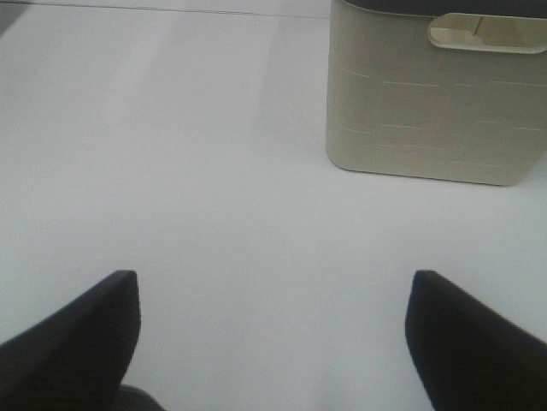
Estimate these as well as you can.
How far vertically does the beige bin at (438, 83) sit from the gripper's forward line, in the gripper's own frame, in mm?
Up: 29 millimetres
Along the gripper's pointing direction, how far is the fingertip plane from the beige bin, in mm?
Approximately 254 millimetres
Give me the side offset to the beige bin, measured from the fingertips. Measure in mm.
Right: 139 millimetres
